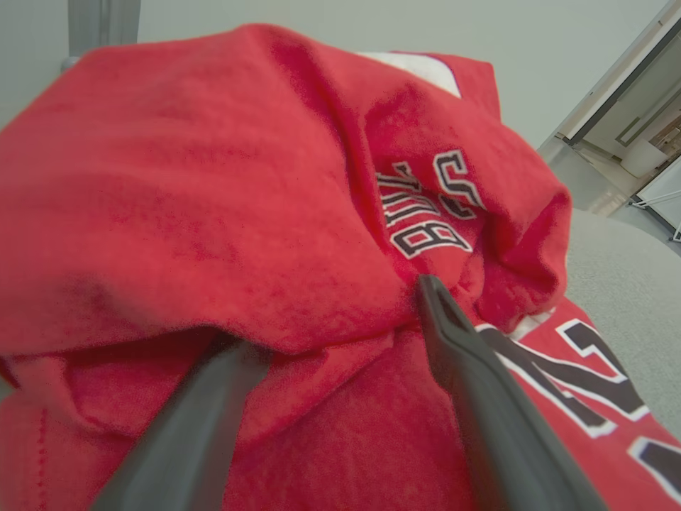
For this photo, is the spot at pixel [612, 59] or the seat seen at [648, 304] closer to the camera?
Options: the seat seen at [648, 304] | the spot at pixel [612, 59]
the seat seen at [648, 304]
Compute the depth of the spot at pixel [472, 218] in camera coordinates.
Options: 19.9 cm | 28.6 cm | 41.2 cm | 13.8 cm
13.8 cm
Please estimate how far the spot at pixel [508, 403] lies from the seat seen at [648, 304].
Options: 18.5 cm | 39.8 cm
39.8 cm
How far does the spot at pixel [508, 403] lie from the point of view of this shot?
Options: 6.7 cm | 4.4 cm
6.7 cm
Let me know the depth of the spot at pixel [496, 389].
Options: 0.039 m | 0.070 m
0.070 m
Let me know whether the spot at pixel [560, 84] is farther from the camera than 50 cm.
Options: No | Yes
Yes
